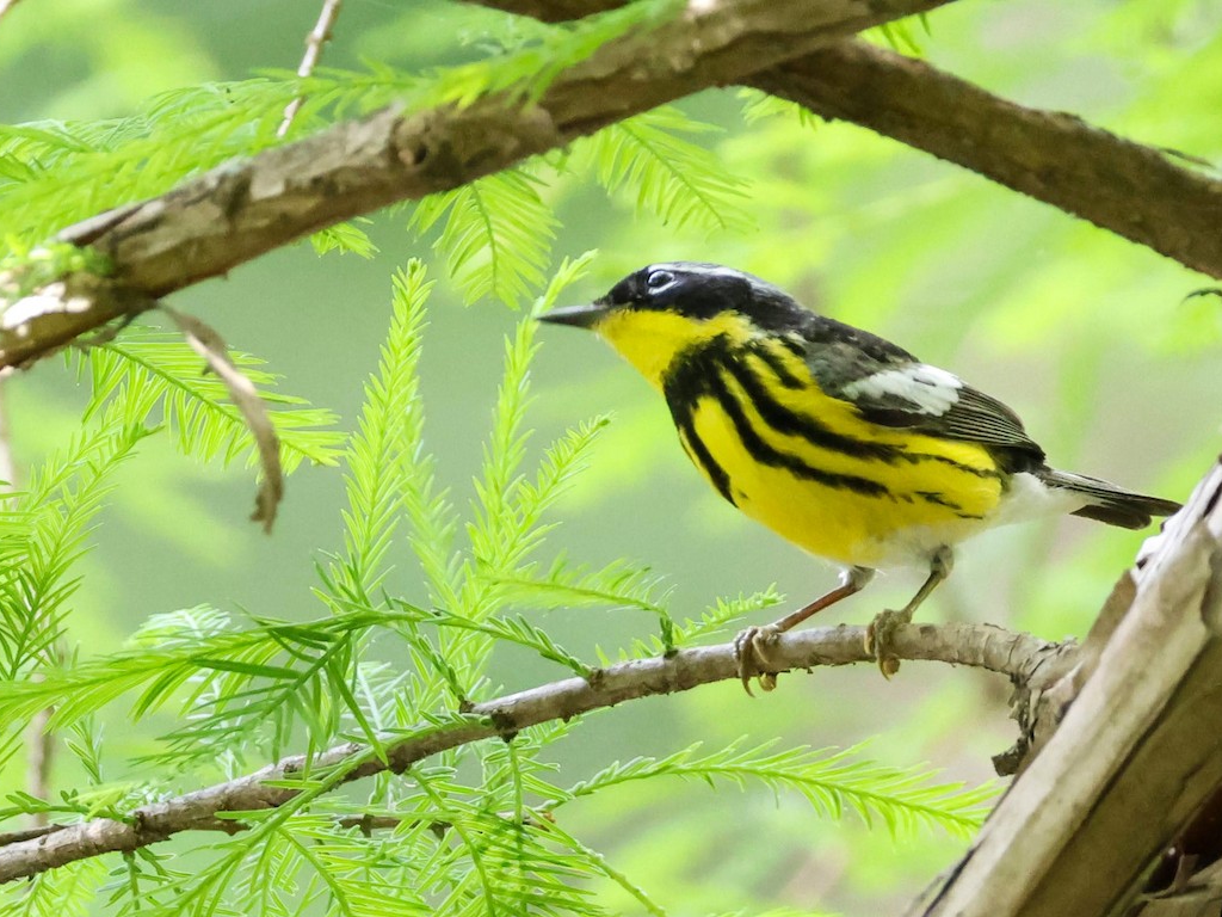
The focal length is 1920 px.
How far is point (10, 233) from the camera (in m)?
0.211
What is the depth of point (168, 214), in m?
0.203
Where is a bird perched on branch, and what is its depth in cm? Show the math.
Pixel: (832, 435)
Opposite edges: (557, 309), (1146, 524)
Apparent span = √((1146 - 557)² + (524 - 309)²) = 627 px
Actual span ≈ 10.8 cm
Distance = focal length × actual span / apparent span = 1920 × 10.8 / 627 = 33.1 cm
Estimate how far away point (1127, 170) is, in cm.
22.2
